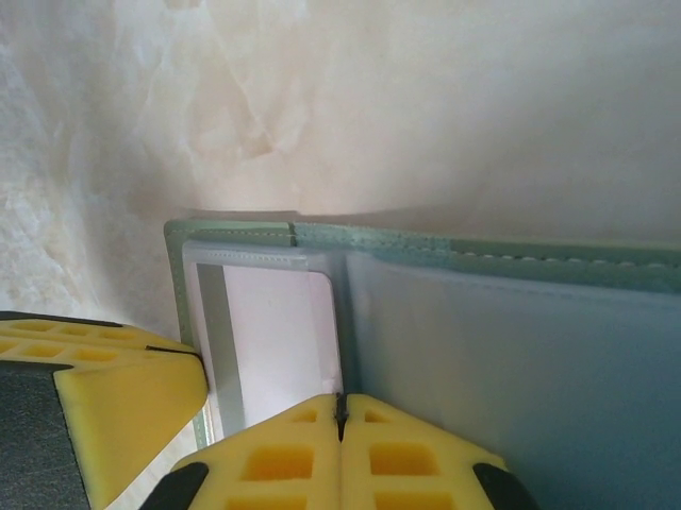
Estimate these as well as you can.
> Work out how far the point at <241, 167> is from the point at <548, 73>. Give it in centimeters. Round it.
Just about 8 cm.
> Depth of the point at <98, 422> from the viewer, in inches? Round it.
I'd say 4 in.
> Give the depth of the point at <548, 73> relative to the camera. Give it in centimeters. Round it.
That's 6 cm.
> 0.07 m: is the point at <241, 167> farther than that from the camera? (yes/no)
yes
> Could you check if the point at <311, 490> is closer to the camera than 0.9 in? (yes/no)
no
